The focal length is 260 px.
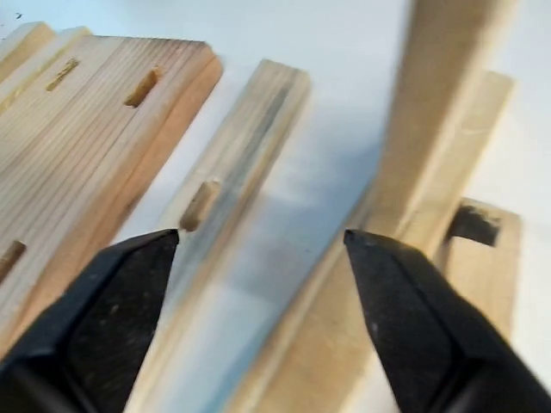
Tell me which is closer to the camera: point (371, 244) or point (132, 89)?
point (371, 244)

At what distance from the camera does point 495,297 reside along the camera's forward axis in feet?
0.34

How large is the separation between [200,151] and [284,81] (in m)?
0.07

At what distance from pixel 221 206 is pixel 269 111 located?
0.231 ft

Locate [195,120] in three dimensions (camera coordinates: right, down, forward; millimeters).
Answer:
(-51, -71, 182)

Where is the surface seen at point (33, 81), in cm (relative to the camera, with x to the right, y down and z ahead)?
(-19.4, -11.6, 21.1)

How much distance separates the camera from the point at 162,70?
182 mm

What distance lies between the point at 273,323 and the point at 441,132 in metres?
0.09

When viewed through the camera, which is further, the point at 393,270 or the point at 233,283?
the point at 233,283

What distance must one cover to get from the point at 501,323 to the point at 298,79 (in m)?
0.17

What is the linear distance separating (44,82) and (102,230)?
0.16 metres

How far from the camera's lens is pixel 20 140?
0.18m

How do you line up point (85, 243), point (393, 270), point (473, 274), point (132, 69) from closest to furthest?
point (393, 270)
point (473, 274)
point (85, 243)
point (132, 69)

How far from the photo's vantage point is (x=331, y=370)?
101mm

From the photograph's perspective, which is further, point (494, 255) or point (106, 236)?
point (106, 236)

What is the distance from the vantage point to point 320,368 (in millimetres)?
101

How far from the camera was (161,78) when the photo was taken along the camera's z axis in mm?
179

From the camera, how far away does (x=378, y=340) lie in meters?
0.08

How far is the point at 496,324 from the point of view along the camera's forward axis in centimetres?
9.8

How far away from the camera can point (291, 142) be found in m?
0.16

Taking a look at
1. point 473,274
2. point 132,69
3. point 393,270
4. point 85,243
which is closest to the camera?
point 393,270

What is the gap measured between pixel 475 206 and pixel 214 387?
0.14 meters

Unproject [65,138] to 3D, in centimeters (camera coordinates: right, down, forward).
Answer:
(-13.1, -5.3, 16.9)
